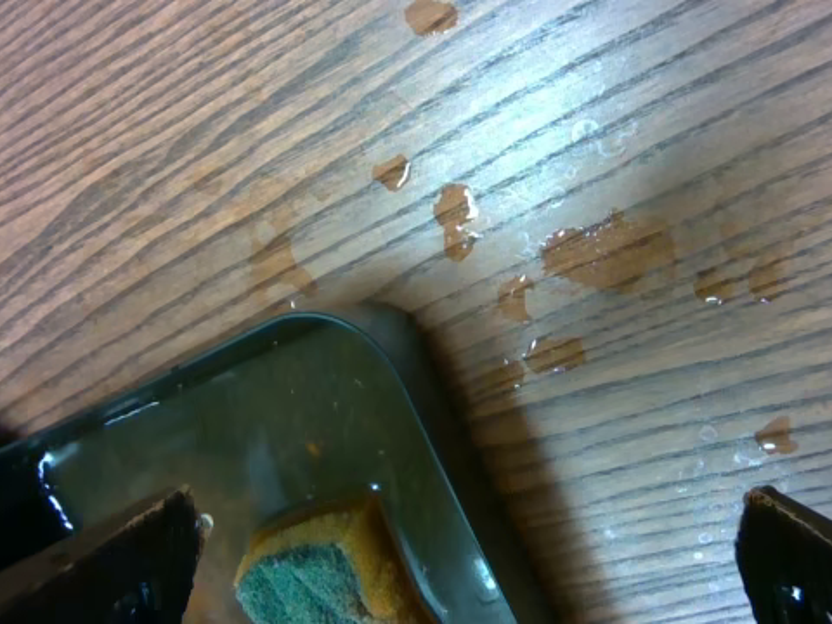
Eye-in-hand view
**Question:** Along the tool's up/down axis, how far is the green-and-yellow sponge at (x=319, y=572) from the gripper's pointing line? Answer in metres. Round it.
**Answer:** Around 0.08 m down, I think.

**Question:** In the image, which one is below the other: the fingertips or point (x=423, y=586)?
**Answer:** In the image, point (x=423, y=586) is below the fingertips.

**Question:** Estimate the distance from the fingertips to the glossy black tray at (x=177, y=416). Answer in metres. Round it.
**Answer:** The glossy black tray at (x=177, y=416) is 0.15 m away.

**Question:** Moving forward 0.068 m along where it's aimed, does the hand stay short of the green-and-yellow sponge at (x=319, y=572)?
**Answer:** No.

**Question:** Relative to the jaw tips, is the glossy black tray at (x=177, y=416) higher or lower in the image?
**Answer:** In the image, the glossy black tray at (x=177, y=416) appears higher than the jaw tips.

